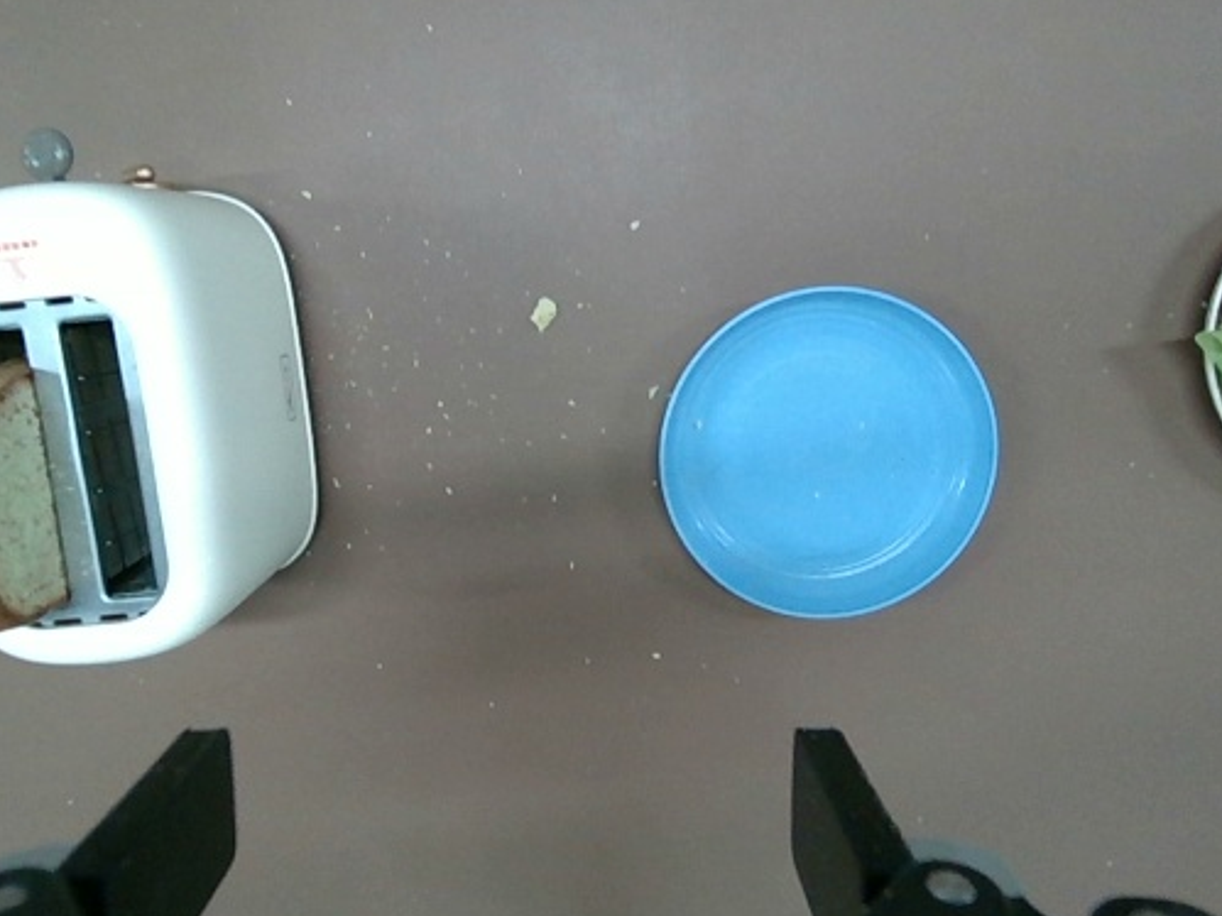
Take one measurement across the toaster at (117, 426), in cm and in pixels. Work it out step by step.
Actual span ≈ 21.5 cm
Edge pixels: (76, 182), (155, 653)
Apparent span = √((155 - 76)² + (653 - 182)²) = 478 px
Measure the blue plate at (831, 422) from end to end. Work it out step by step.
Actual span ≈ 19.9 cm
Edge pixels: (659, 451), (997, 451)
Apparent span = 997 - 659 = 338 px
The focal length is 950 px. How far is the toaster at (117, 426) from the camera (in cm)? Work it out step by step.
Distance from the camera = focal length × actual span / apparent span = 950 × 21.5 / 478 = 42.7 cm
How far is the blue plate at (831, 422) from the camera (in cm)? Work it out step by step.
Distance from the camera = focal length × actual span / apparent span = 950 × 19.9 / 338 = 55.9 cm
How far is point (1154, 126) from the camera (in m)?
0.549
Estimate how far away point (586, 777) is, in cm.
61.1
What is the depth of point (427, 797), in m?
0.615
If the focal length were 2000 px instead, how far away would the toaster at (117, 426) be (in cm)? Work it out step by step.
Distance from the camera = focal length × actual span / apparent span = 2000 × 21.5 / 478 = 90.0 cm
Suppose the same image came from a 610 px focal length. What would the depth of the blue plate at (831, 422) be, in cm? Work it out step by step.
Distance from the camera = focal length × actual span / apparent span = 610 × 19.9 / 338 = 35.9 cm
